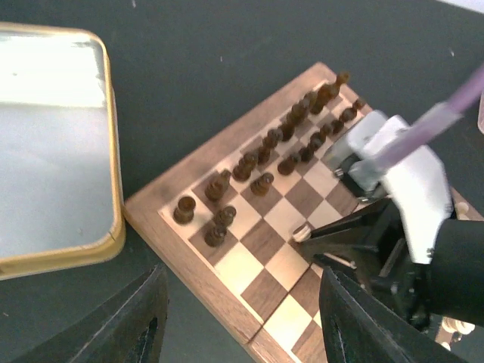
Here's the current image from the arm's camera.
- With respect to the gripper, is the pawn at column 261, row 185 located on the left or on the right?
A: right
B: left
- A
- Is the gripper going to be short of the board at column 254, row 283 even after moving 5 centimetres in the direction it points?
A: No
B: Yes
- B
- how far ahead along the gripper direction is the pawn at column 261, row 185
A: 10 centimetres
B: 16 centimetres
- B
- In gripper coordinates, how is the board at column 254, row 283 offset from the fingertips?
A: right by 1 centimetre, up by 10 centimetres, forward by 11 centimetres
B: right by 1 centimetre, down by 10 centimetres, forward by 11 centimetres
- B
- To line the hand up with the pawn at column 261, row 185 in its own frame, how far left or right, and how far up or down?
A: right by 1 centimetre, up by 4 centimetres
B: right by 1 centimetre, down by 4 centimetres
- B
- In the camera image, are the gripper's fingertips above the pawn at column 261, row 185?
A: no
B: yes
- A
